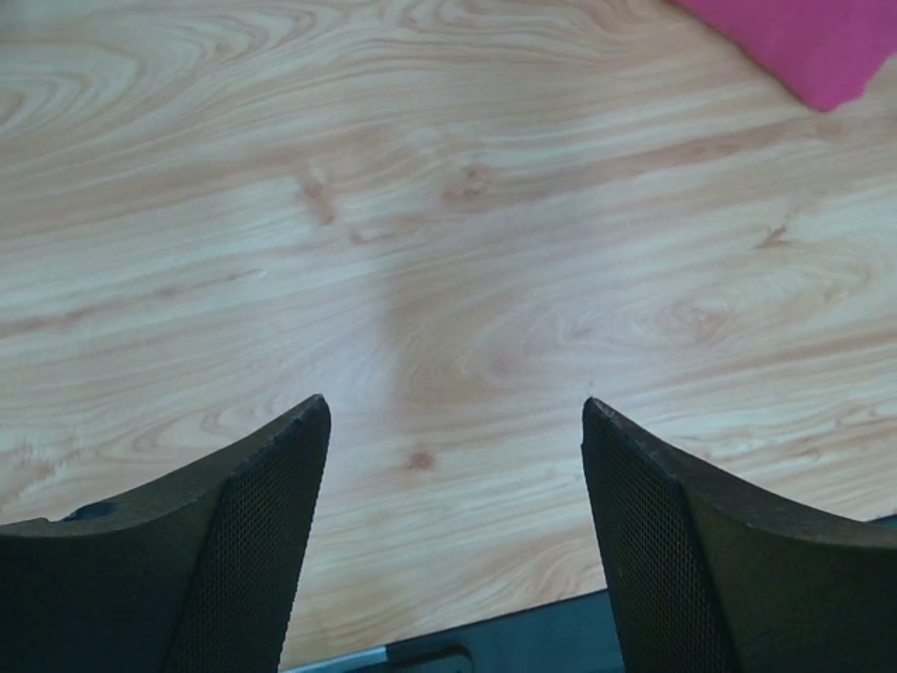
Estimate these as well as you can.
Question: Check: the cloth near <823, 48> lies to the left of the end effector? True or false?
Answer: False.

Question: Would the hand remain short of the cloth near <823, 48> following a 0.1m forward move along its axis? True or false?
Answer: True.

